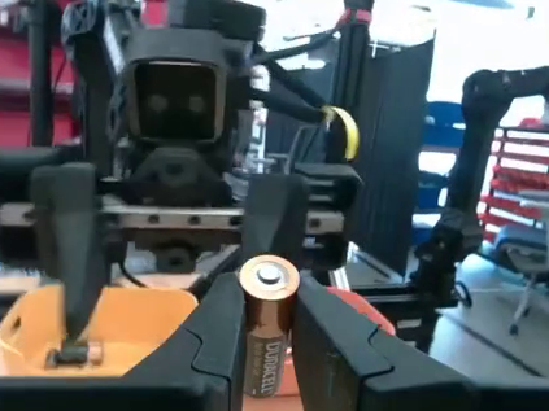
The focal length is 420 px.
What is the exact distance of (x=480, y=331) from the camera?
8.241ft

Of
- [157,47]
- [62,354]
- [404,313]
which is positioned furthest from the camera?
[404,313]

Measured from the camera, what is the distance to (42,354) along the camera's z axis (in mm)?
470

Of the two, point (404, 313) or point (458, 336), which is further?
point (458, 336)

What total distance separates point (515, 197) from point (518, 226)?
0.405 m

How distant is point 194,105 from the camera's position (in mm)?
203

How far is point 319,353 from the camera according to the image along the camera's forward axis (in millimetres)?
79

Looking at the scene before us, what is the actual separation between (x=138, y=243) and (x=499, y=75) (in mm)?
680

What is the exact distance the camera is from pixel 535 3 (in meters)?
4.574

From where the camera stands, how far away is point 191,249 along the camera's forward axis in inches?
8.70

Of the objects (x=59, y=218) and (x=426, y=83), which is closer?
(x=59, y=218)

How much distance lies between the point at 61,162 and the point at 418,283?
72.8 cm

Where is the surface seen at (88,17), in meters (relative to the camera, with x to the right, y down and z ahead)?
(-0.207, -0.210, 0.456)

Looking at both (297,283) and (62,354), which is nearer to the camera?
(297,283)

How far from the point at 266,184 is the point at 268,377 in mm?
96

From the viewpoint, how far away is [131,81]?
0.190 m

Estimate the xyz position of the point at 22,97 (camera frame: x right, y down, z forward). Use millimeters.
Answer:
(-1313, -564, 2088)

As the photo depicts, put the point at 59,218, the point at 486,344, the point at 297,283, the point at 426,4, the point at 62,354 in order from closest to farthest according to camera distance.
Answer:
the point at 297,283, the point at 59,218, the point at 62,354, the point at 486,344, the point at 426,4

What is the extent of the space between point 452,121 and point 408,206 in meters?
1.020

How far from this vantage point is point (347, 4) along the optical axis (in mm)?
613

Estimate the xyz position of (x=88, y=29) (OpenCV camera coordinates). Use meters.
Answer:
(-0.210, -0.200, 0.462)

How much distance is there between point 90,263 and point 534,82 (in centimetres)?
72.9

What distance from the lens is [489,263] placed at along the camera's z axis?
367.1 centimetres
